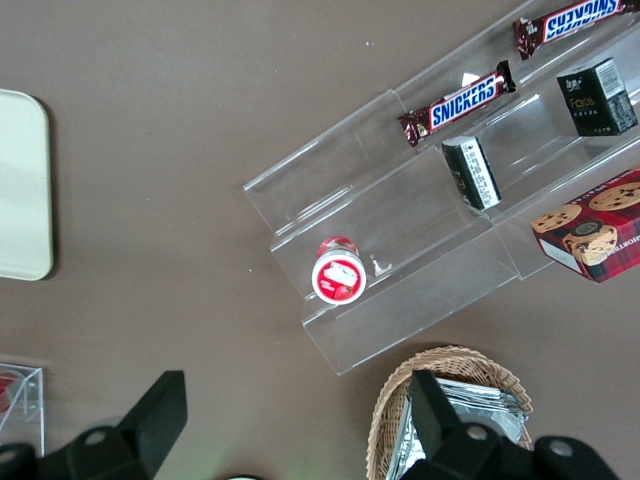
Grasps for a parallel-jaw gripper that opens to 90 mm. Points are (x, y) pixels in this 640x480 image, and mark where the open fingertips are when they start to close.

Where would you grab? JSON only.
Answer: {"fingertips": [[446, 83], [468, 123]]}

